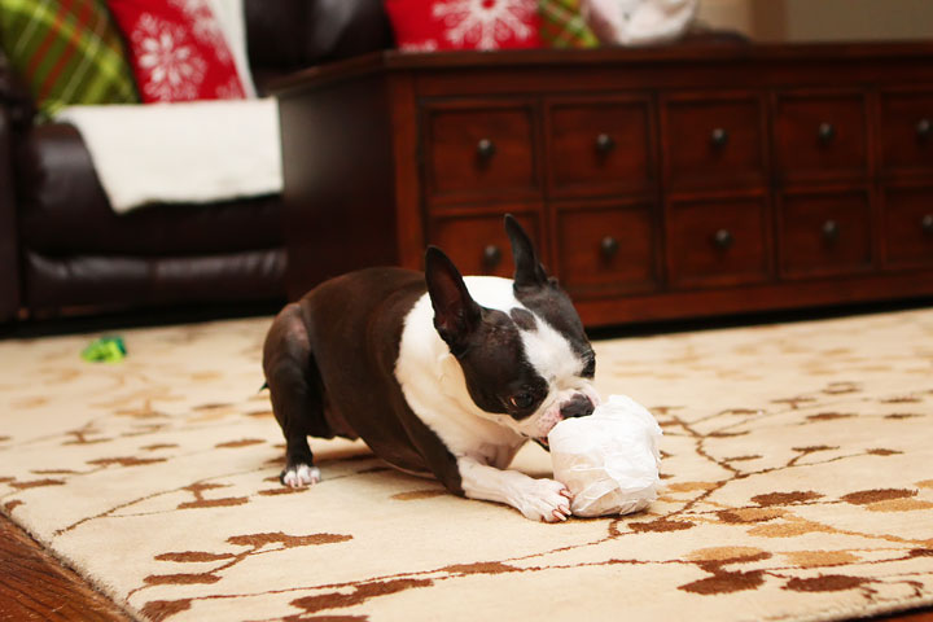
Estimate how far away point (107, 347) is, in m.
3.176
